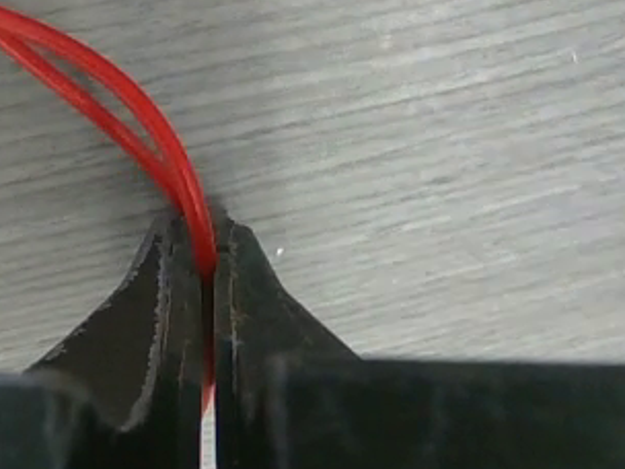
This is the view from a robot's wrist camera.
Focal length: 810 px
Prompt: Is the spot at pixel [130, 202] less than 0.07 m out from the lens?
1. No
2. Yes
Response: 1

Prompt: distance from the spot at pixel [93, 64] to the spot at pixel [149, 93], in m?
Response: 0.014 m

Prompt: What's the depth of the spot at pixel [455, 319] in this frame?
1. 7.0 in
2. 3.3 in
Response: 1

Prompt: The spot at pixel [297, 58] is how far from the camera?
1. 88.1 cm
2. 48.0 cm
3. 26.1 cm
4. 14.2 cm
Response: 4

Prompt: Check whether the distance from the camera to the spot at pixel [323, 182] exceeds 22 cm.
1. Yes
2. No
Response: 2

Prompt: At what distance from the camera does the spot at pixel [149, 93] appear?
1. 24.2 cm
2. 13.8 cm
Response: 2

